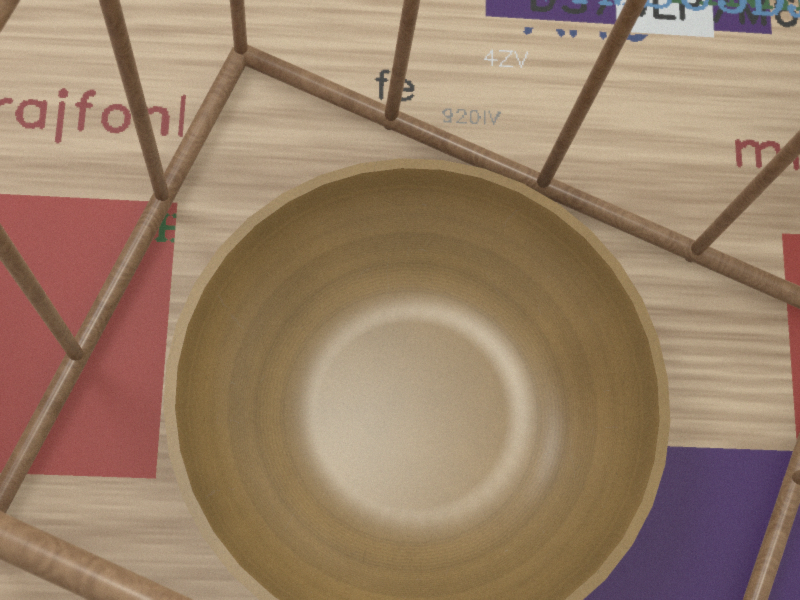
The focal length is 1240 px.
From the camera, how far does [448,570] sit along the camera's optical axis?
341 mm

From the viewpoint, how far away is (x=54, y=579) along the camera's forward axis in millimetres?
183

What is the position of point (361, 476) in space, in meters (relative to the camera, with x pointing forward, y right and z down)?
(0.350, -0.011, 0.050)

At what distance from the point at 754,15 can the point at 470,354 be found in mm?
153

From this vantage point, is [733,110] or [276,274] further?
[733,110]

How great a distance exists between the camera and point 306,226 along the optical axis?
0.35 meters

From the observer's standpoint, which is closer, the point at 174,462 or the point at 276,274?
the point at 174,462

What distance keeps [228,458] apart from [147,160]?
8.4 centimetres

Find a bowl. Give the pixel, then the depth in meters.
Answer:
(416,393), 0.358 meters

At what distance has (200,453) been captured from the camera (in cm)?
33.1

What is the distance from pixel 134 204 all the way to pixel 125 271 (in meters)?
0.02

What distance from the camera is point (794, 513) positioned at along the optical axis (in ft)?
1.17

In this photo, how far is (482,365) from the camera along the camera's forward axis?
0.36 m

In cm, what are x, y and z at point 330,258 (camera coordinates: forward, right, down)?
(36.0, -2.0, -1.2)

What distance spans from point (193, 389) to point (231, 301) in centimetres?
2.8

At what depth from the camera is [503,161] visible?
1.241 feet

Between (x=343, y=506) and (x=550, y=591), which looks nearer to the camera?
(x=550, y=591)

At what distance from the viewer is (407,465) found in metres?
0.35
